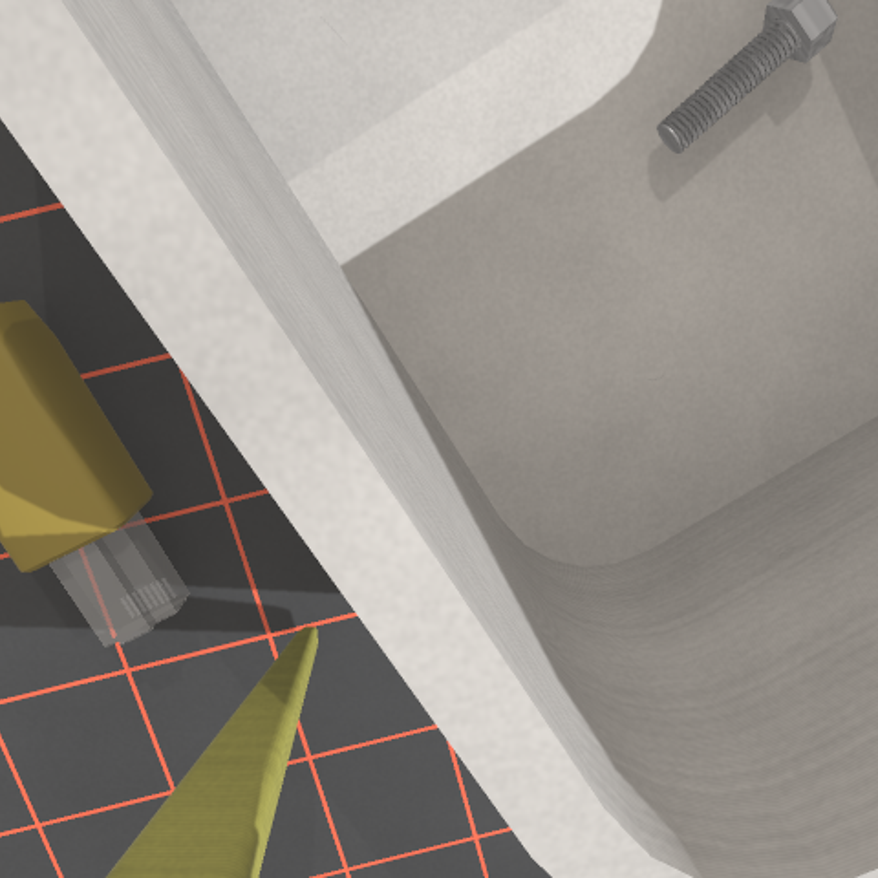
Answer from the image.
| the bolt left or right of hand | right |
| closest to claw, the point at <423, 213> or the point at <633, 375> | the point at <633, 375> |
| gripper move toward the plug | 2.5 in to the left, 1.3 in up and 0.3 in back |
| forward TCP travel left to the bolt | 0.5 in |
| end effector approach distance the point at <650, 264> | 0.5 in |
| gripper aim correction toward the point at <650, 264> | 0.6 in to the right and 2.1 in up |
